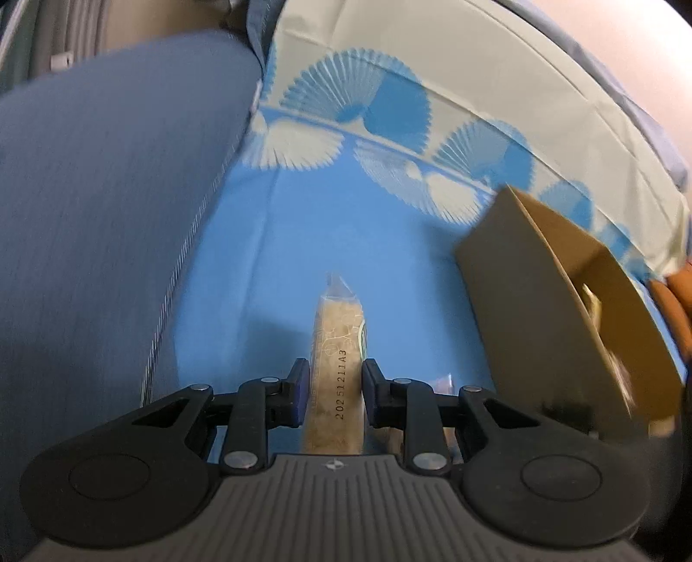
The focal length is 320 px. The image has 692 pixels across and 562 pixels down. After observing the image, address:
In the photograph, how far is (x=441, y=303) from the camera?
365 millimetres

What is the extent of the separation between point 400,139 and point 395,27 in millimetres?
222

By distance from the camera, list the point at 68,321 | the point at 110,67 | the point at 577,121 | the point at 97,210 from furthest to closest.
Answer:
the point at 577,121
the point at 110,67
the point at 97,210
the point at 68,321

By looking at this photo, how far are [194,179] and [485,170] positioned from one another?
59.6 cm

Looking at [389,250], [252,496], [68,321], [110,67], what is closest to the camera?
[252,496]

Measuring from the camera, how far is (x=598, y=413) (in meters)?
0.18

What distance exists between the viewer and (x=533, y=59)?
44.8 centimetres

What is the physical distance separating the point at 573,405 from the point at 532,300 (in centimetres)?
11.8

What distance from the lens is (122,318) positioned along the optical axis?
127 millimetres

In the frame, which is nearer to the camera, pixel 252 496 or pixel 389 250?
pixel 252 496

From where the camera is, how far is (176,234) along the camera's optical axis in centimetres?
20.6

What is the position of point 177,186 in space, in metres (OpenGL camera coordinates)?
(-0.104, 0.067, -0.183)

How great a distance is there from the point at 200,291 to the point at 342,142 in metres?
0.40

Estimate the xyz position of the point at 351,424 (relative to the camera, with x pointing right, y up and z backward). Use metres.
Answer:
(0.006, -0.061, -0.135)

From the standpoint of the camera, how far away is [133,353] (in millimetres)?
143

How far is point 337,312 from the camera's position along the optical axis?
0.17m

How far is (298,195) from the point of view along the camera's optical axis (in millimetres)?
412

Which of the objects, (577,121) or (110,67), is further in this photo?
(577,121)

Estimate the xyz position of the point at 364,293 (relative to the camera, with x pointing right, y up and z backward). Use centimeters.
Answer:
(2.8, -0.5, -33.2)

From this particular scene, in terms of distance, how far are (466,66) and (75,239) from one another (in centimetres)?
65.0

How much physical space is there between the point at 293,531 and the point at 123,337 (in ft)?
0.44

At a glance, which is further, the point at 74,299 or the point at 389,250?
the point at 389,250

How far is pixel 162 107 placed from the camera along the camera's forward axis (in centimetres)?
16.8
